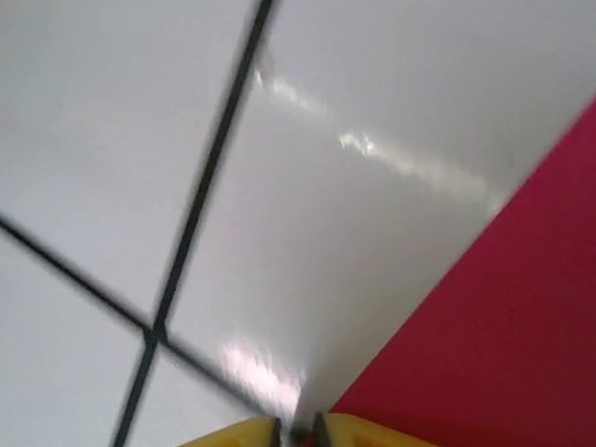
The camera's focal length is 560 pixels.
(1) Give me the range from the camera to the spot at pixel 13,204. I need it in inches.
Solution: 4.9
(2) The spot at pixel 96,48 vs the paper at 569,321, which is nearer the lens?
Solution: paper at 569,321
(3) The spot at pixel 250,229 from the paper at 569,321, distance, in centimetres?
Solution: 5.1
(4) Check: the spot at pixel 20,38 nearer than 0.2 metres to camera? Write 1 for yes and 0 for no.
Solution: 1
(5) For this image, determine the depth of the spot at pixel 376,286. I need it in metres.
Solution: 0.087
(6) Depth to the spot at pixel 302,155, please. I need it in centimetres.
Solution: 9.1
